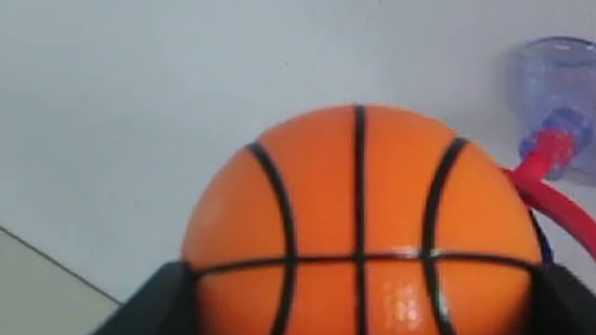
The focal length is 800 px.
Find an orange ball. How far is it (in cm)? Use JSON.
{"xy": [363, 254], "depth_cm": 10.2}
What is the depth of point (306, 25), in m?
0.240
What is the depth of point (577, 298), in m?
0.104
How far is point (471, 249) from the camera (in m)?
0.105
